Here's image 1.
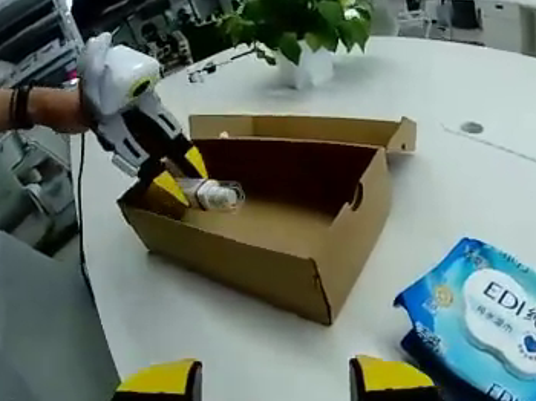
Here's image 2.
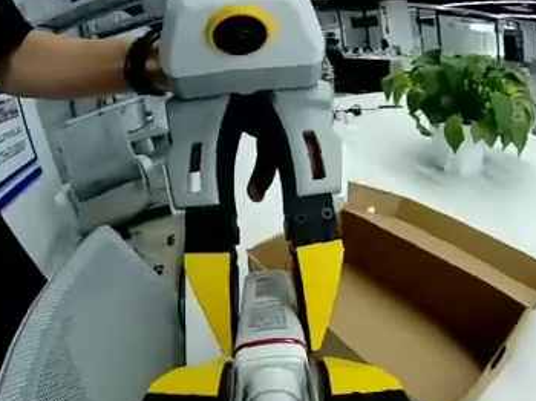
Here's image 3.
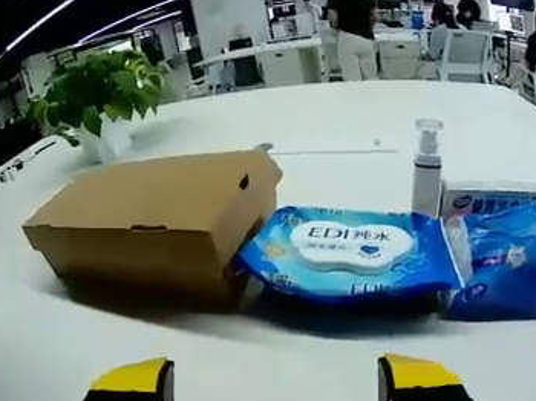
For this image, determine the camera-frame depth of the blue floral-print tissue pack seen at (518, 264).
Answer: It's about 0.191 metres away.
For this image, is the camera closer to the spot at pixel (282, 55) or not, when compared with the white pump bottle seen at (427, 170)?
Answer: no
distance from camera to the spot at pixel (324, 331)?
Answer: 0.244 metres.
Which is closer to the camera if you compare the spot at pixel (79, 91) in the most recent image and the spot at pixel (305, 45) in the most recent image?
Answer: That's the spot at pixel (79, 91) in the most recent image.
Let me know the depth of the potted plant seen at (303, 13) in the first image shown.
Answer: Estimated at 0.624 metres.
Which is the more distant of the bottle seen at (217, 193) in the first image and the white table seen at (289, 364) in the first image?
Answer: The bottle is more distant.
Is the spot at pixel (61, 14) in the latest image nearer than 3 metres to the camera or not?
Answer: no
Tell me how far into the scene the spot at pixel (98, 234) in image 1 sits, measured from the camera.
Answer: About 0.521 metres.
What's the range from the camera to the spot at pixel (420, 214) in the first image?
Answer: 0.335 metres or so.
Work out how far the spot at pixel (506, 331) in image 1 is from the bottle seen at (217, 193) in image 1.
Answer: I'd say 0.282 metres.
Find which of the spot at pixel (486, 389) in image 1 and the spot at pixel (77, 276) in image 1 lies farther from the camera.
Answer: Farther: the spot at pixel (77, 276) in image 1
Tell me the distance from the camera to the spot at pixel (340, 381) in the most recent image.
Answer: Its depth is about 0.202 metres.
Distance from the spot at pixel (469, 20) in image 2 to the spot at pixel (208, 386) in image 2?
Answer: Around 6.570 metres, point to point.
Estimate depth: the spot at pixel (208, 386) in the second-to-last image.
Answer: 0.084 metres.
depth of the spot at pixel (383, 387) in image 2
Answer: 0.078 metres, roughly.
